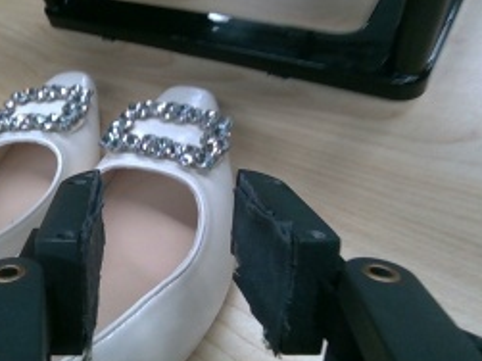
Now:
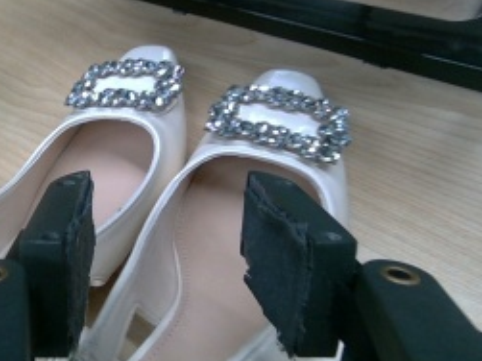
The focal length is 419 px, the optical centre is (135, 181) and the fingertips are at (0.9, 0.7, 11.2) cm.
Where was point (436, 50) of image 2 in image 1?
[328, 61]
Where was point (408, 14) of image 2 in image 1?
[303, 29]
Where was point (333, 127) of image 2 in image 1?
[216, 136]
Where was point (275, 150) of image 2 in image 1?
[158, 160]
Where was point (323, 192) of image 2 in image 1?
[198, 197]
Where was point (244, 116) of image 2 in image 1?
[136, 130]
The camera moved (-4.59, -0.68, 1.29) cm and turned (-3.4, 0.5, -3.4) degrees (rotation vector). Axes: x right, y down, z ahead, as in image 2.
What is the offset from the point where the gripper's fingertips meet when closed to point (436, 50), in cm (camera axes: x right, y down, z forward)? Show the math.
In image 1: (328, 61)
Lens distortion: small
With the camera's turn undone = (328, 61) rotated by (3.4, -0.5, 3.4) degrees = (335, 46)
Shift in x = 335 − 436 = -101 px
Pixels from centre = 335 − 135 = 200 px
Depth = (focal length × move right − pixels from centre × move ahead) / shift = (419 × (-4.59) − 200 × 1.29) / (-101) = (-1923.21 − 258) / (-101) = -2181.21 / (-101) = 21.6 cm
Right of the camera ≈ 15.7 cm
Down from the camera ≈ -6.8 cm
Offset = (right, down, depth) − fingertips = (15.7, -6.8, 21.6) − (0.9, 0.7, 11.2) = (14.8, -7.5, 10.4) cm
Is that point where the fingertips would close? no
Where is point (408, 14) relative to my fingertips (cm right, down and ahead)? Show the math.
In image 1: (303, 29)
Lens distortion: small
With the camera's turn undone = (303, 29) rotated by (3.4, -0.5, 3.4) degrees = (312, 11)
Shift in x = 312 − 408 = -96 px
Pixels from centre = 312 − 135 = 177 px
Depth = (focal length × move right − pixels from centre × move ahead) / shift = (419 × (-4.59) − 177 × 1.29) / (-96) = (-1923.21 − 228.33) / (-96) = -2151.54 / (-96) = 22.4 cm
Right of the camera ≈ 14.8 cm
Down from the camera ≈ -9.1 cm
Offset = (right, down, depth) − fingertips = (14.8, -9.1, 22.4) − (0.9, 0.7, 11.2) = (13.9, -9.8, 11.2) cm
Is that point where the fingertips would close? no
